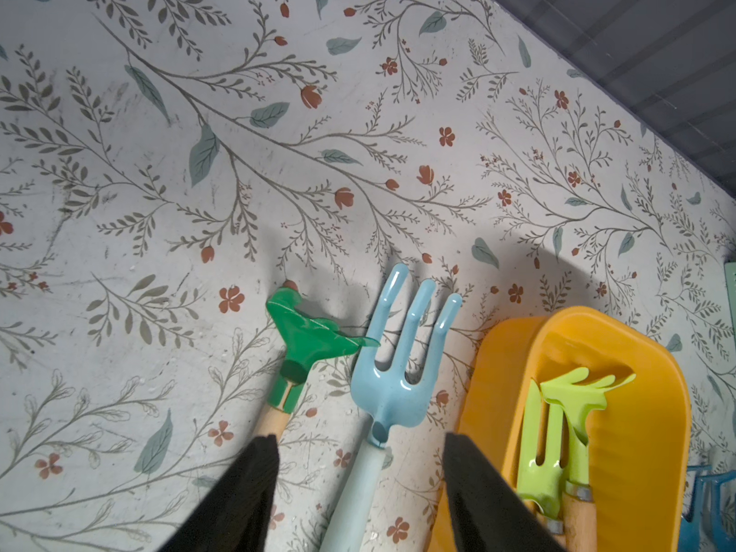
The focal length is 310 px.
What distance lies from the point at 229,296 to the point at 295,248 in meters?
0.053

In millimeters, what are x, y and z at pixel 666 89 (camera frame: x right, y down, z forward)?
(326, -192, 352)

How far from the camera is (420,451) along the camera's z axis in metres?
0.238

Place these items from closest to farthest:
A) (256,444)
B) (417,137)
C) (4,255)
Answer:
(256,444), (4,255), (417,137)

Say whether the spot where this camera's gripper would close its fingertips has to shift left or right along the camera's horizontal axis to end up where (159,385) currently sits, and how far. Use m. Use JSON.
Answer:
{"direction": "left", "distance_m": 0.123}

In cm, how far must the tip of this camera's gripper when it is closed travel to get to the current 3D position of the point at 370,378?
12.9

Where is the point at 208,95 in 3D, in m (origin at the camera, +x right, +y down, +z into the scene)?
(-0.108, -0.114, 0.205)

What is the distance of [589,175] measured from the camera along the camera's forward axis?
0.324 m

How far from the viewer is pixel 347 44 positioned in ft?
0.797

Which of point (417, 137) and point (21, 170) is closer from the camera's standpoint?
point (21, 170)

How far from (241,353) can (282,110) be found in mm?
163

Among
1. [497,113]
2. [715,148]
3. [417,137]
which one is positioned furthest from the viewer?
[715,148]

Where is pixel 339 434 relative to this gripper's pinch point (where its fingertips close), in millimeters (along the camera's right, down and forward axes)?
(-17, 54, 123)

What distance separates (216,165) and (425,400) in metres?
0.214

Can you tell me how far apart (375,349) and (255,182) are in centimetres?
13.9

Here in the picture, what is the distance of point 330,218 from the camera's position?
0.228 m

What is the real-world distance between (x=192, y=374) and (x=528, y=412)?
0.259 metres

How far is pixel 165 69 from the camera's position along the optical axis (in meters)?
0.197

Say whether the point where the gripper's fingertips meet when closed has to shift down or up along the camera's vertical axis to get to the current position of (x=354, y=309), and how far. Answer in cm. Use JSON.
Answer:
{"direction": "up", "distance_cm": 2.7}

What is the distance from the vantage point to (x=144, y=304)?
0.183 m

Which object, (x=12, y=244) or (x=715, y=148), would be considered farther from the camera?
(x=715, y=148)

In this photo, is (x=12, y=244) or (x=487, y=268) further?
(x=487, y=268)

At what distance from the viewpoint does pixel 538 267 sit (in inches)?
11.49

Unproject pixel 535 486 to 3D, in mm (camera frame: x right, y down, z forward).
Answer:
(138, 163, 261)

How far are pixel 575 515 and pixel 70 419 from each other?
356 mm

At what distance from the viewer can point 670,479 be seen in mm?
239

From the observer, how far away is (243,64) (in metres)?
0.215
